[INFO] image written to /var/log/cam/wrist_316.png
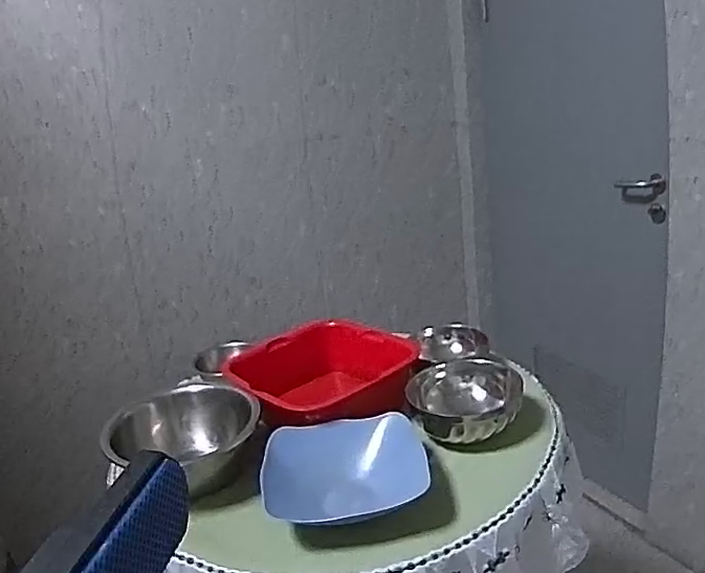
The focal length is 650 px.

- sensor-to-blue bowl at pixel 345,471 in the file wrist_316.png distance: 2.4 ft
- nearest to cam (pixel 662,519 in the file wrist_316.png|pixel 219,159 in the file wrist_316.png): pixel 662,519 in the file wrist_316.png
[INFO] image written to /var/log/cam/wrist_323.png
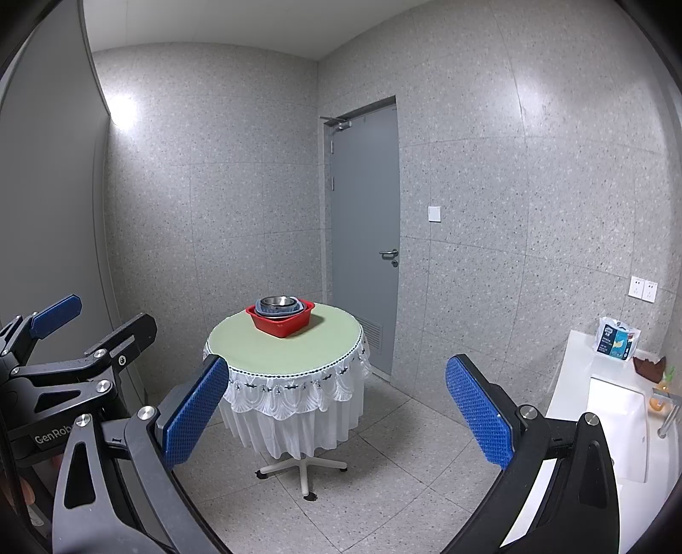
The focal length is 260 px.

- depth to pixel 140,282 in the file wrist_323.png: 5.1 ft
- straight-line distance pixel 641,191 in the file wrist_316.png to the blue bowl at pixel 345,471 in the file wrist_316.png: 4.0 ft
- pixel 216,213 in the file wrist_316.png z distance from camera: 6.4 ft
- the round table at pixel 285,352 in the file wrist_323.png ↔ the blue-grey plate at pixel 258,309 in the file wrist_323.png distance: 0.7 ft
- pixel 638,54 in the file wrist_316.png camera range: 4.8 ft
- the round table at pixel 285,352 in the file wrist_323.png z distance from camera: 2.8 ft
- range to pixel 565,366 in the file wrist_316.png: 6.8 ft
